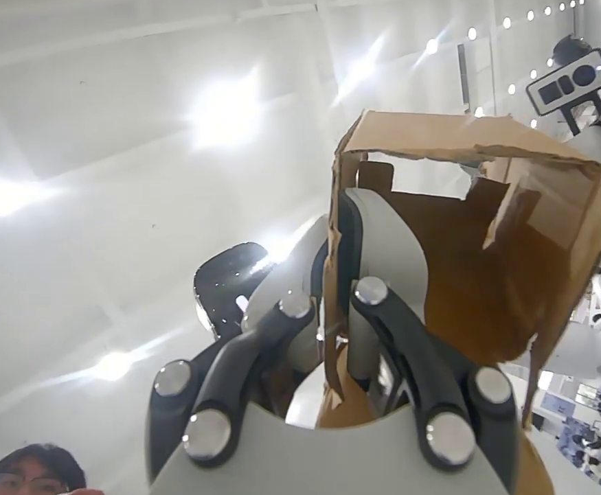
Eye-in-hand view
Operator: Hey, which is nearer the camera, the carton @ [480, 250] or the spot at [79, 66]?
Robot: Of the carton @ [480, 250] and the spot at [79, 66], nearest the camera position is the carton @ [480, 250].
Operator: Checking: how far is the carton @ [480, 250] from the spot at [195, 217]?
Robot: Between the carton @ [480, 250] and the spot at [195, 217], the distance is 4.21 metres.
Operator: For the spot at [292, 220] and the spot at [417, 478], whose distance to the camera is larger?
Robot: Comparing how far the spot at [292, 220] and the spot at [417, 478] are from the camera, the farther is the spot at [292, 220].
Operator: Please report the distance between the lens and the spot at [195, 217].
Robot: The z-distance from the camera to the spot at [195, 217] is 4.13 metres.
